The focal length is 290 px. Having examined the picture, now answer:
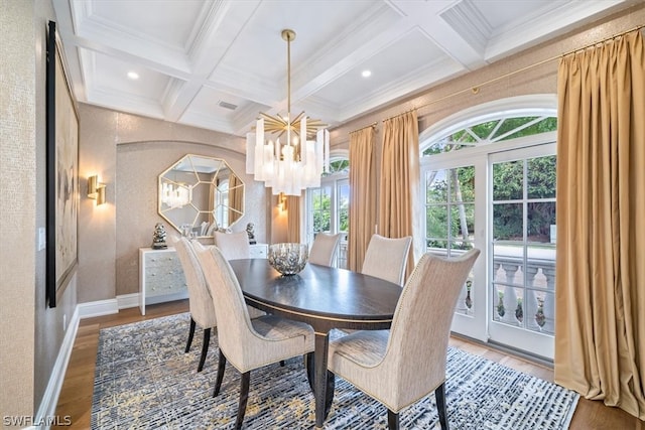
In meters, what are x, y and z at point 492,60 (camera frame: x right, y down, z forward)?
(1.52, -1.38, 2.55)

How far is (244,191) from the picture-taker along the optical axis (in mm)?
5160

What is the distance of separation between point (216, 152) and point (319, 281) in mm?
3577

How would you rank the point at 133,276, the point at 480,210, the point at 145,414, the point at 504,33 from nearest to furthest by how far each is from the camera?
the point at 145,414 < the point at 504,33 < the point at 480,210 < the point at 133,276

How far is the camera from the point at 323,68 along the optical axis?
9.07 ft

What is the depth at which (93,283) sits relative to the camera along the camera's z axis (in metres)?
3.65

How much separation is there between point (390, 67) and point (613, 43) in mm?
1692

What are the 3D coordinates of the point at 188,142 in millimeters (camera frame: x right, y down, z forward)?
(-2104, -1143, 4496)

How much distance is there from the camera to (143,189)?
4.17m

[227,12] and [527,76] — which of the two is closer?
[227,12]

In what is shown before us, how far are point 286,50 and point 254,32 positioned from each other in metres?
0.38

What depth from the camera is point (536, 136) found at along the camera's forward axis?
2486mm

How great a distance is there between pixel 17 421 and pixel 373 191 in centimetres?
341

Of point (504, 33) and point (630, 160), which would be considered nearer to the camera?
point (630, 160)

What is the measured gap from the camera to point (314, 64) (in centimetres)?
284

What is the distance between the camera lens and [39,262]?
5.07 feet

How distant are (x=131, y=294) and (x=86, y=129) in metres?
2.24

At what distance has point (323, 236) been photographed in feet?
11.3

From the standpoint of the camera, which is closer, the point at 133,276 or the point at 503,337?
the point at 503,337

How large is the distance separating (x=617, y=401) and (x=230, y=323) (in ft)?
8.23

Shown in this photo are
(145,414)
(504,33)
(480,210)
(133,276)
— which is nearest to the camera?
(145,414)

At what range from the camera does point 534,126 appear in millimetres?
2557

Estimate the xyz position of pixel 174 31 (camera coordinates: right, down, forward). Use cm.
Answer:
(-129, -160, 248)
